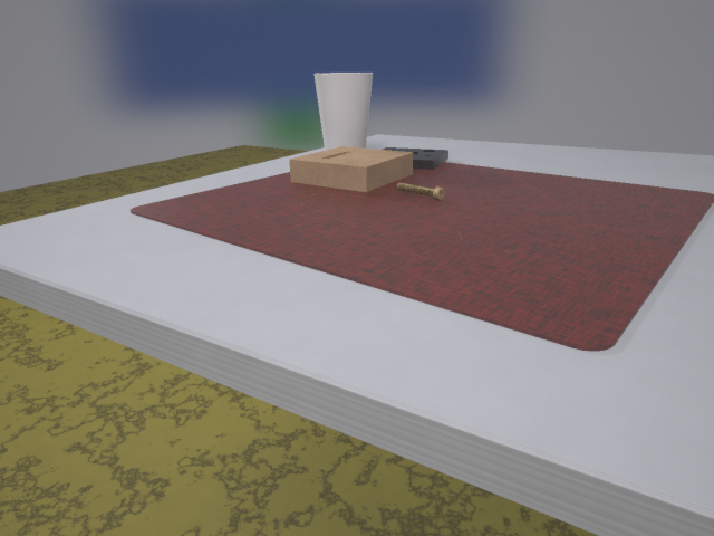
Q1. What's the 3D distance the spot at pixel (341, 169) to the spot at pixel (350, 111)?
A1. 169 millimetres

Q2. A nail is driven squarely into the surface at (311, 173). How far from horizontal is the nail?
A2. 0 degrees

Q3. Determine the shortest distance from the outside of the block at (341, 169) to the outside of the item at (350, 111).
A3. 39 millimetres

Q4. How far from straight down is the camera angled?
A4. 68 degrees

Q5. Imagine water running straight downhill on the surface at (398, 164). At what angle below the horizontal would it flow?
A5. 90 degrees

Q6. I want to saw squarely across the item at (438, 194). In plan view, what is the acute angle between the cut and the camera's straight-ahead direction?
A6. 44 degrees

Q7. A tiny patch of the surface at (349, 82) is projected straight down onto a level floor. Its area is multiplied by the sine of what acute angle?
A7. 6 degrees

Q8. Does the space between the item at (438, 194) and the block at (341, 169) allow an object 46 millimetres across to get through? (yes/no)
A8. no

